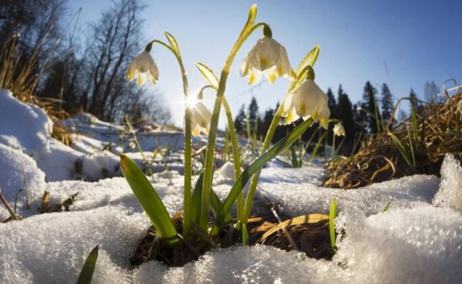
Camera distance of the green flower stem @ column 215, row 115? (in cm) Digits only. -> 45.7
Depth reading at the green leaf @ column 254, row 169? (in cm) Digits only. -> 45.5
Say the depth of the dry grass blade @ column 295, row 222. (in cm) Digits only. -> 46.5
